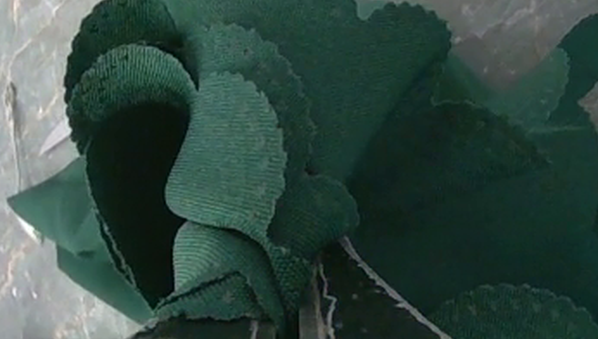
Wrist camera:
Taking depth into account, what's the distance between point (71, 0) and point (151, 66), in meters? Leave out the unit. -> 0.563
Taking depth into account, what's the distance between point (531, 230) and point (203, 104), in meters? Leave out the unit. -> 0.079
Taking depth into account, what's the distance between point (419, 331) and point (61, 59), in meters? Leave out the unit. -> 0.633
In this picture, how far from the camera is point (419, 331), in meters? Leave out the unit. -> 0.083
Distance of point (71, 0) from the lens, in meters? Leave out the unit. -> 0.640
0.38m — is point (531, 230) closer than that to the camera? -> yes
Does the camera see point (203, 104) from a shorter distance than point (61, 59)? -> yes
